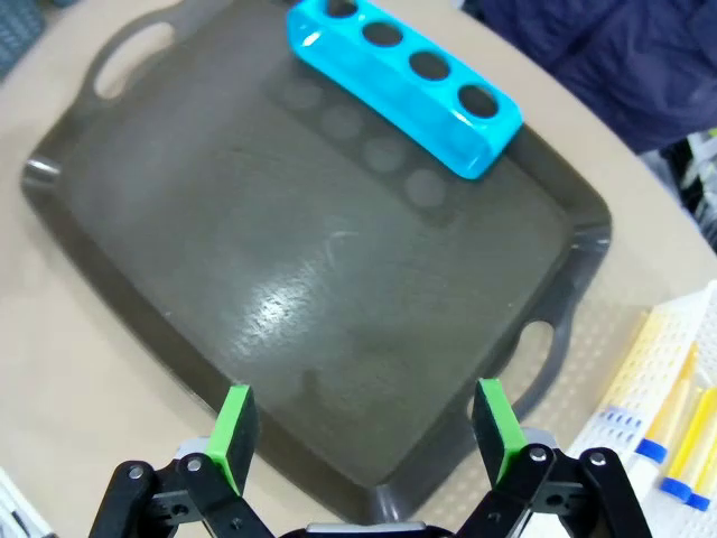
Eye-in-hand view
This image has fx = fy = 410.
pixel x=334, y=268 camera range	26.8 cm
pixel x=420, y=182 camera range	27.9 cm
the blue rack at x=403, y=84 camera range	23.4 cm
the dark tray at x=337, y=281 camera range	26.7 cm
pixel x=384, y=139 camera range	28.1 cm
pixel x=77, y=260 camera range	23.5 cm
